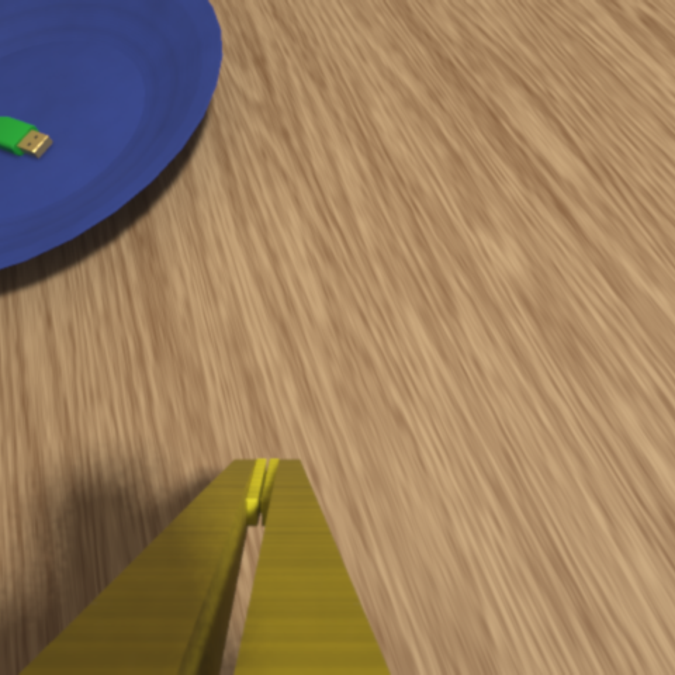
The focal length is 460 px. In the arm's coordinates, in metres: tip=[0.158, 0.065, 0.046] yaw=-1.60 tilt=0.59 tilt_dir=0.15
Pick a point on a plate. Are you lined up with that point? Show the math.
Plate: pixel (42, 76)
Where the gripper would land: (299, 492)
Gap right in the image ≈ -0.153 m
Gap up in the image ≈ 0.231 m
Image right, in the arm's axes = (cos(yaw), sin(yaw)) = (cos(-1.60), sin(-1.60)) = (-0.029, -1.000)
Image up, in the arm's axes = (-sin(yaw), cos(yaw)) = (1.000, -0.029)
Move = gap right × image right + gap up × image up = -0.153 × (-0.029, -1.000) + 0.231 × (1.000, -0.029) = (0.235, 0.146) m
Target = tip + move = (0.158, 0.065) + (0.235, 0.146) = (0.393, 0.211) m
Length of the move = √(0.235² + 0.146²) = 0.277 m
Lined up (within 0.02 m)? 0.277 ≥ 0.02, so no
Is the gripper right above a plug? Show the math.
Plug: pixel (16, 137)
Where the gripper would land: (299, 492)
Gap right in the image ≈ -0.148 m
Gap up in the image ≈ 0.175 m
Image right, in the arm's axes = (cos(yaw), sin(yaw)) = (cos(-1.60), sin(-1.60)) = (-0.029, -1.000)
Image up, in the arm's axes = (-sin(yaw), cos(yaw)) = (1.000, -0.029)
Move = gap right × image right + gap up × image up = -0.148 × (-0.029, -1.000) + 0.175 × (1.000, -0.029) = (0.179, 0.143) m
Target = tip + move = (0.158, 0.065) + (0.179, 0.143) = (0.337, 0.208) m
Length of the move = √(0.179² + 0.143²) = 0.229 m
Lined up (within 0.02 m)? 0.229 ≥ 0.02, so no
